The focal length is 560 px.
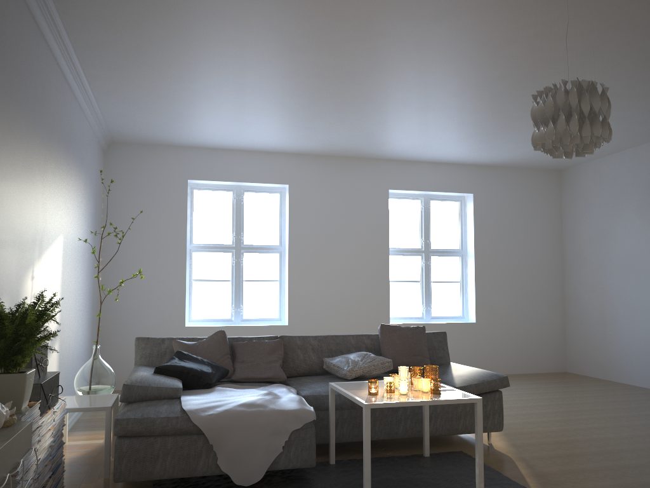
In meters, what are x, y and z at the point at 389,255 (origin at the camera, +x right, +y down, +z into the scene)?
(0.82, 0.04, 7.18)

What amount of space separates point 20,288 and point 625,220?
6.43m

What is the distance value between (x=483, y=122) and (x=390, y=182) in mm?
1796

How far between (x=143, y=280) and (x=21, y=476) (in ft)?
14.0

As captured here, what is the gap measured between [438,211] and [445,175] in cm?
52

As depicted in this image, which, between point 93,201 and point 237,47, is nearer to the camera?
point 237,47

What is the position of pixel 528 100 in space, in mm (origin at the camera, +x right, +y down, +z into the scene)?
(1813, -1361, 5016)

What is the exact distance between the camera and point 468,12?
3.45 meters

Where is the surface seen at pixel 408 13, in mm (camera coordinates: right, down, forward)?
(514, -1471, 3465)

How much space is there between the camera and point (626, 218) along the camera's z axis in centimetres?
672

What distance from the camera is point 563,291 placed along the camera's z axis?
7.79 meters

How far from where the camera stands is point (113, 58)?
13.6 ft

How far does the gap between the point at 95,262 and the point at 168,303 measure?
3.11ft

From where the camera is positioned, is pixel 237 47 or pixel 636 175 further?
pixel 636 175

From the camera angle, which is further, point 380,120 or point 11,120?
point 380,120

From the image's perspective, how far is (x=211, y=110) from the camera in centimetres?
531

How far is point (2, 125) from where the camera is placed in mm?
2760

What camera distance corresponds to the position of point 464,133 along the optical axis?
6.07m

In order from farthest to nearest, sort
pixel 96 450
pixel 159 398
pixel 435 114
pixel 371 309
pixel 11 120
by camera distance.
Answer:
pixel 371 309 > pixel 435 114 > pixel 96 450 > pixel 159 398 > pixel 11 120

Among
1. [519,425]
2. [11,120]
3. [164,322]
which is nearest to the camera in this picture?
[11,120]

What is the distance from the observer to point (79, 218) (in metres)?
4.90

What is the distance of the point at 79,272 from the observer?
195 inches

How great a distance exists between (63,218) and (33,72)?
4.07ft
